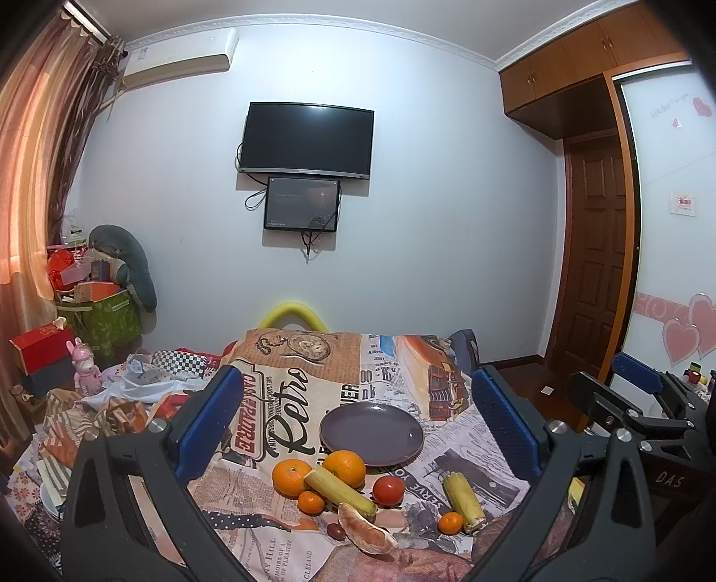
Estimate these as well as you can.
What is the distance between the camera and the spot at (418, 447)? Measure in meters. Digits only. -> 0.421
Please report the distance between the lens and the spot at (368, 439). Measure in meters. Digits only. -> 0.461
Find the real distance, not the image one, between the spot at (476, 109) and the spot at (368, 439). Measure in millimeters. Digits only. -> 2101
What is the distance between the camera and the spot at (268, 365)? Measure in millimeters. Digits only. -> 664
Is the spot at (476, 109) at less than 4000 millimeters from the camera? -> Yes.
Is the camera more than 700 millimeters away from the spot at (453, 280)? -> Yes.
